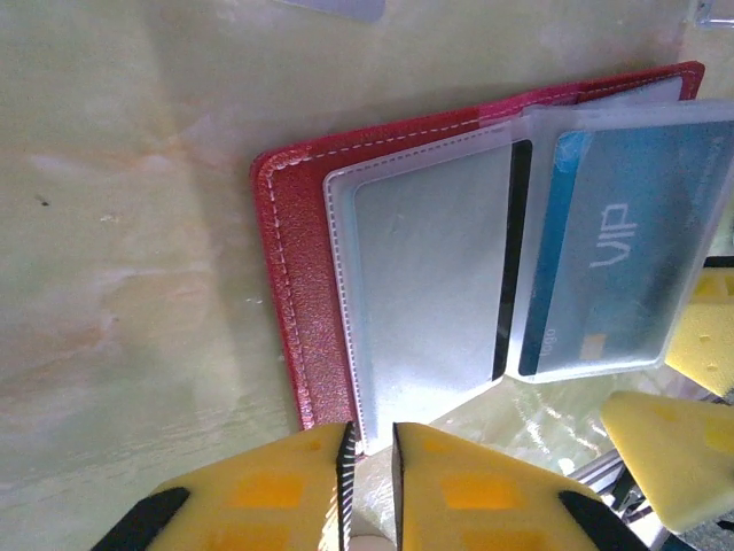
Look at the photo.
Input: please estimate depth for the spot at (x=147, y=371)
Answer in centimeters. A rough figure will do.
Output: 10
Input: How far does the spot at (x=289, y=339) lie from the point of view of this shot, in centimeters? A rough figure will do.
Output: 11
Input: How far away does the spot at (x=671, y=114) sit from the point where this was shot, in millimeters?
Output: 122
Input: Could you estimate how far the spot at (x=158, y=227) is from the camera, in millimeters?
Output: 87
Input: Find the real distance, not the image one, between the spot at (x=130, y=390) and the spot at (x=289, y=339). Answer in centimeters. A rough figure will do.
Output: 4
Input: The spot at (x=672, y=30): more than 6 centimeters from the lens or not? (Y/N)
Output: Y.
